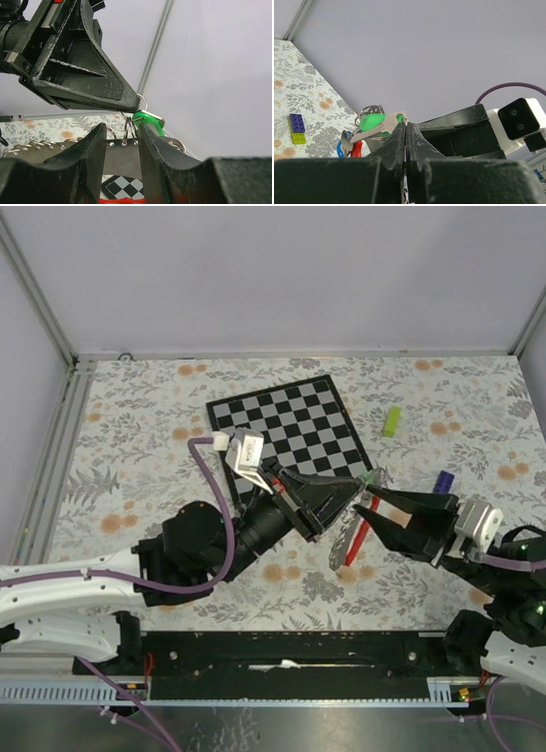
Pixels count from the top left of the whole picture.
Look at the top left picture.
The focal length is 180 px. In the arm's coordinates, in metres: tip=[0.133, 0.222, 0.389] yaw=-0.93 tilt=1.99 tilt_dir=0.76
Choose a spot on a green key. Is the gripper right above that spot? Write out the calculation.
Green key: pixel (149, 121)
Going straight down, the gripper lands at: (121, 126)
Offset right in the image ≈ 0.019 m
Offset up in the image ≈ -0.004 m
Image right, in the arm's axes = (cos(yaw), sin(yaw)) = (cos(-0.93), sin(-0.93)) = (0.598, -0.802)
Image up, in the arm's axes = (-sin(yaw), cos(yaw)) = (0.802, 0.598)
Move = offset right × image right + offset up × image up = 0.019 × (0.598, -0.802) + (-0.004) × (0.802, 0.598) = (0.008, -0.018) m
Goal = tip + move = (0.133, 0.222) + (0.008, -0.018) = (0.141, 0.204) m
Length of the move = √(0.008² + (-0.018)²) = 0.01970 m
Lined up (within 0.02 m)? 0.01970 < 0.02, so yes
